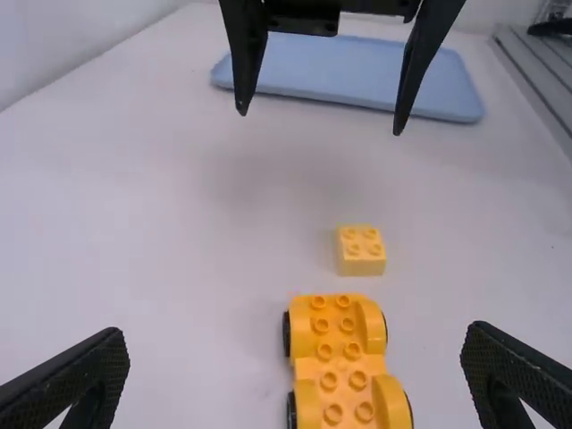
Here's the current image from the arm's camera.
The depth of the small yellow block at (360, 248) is 26.1 cm.
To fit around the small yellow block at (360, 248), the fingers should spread 3.5 cm.
